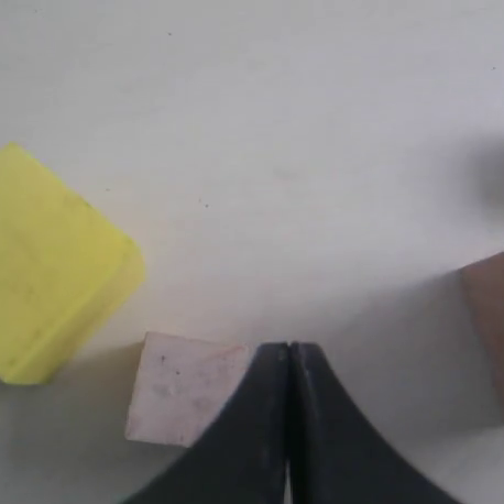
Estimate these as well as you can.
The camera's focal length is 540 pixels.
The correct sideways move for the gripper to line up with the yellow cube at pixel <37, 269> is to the left.
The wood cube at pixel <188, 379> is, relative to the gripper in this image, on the left.
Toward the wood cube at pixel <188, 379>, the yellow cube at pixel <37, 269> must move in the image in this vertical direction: down.
